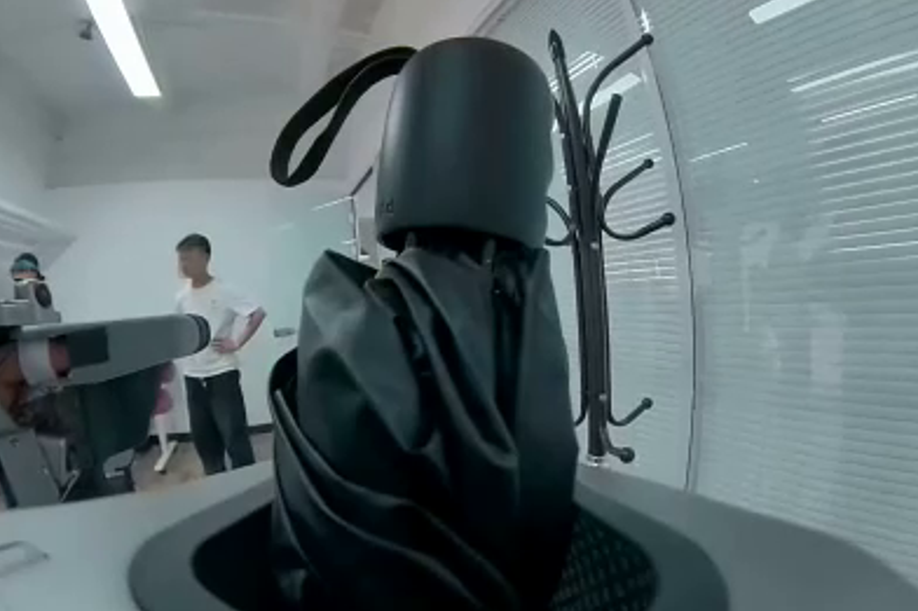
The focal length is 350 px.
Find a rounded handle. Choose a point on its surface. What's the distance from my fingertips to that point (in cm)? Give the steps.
Where the fingertips would meet: pixel (408, 458), depth ≈ 10.7 cm
Rounded handle: pixel (469, 143), depth ≈ 8.9 cm
Ahead = object depth - fingertip depth = 8.9 - 10.7 = -1.8 cm
Right of the fingertips ≈ 1.7 cm
Down from the fingertips ≈ -9.2 cm
Straight-line distance = √(ahead² + right² + down²) = √((-1.8)² + 1.7² + (-9.2)²) = 9.5 cm
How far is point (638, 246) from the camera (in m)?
0.800
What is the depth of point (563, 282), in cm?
104.2
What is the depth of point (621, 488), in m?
0.077
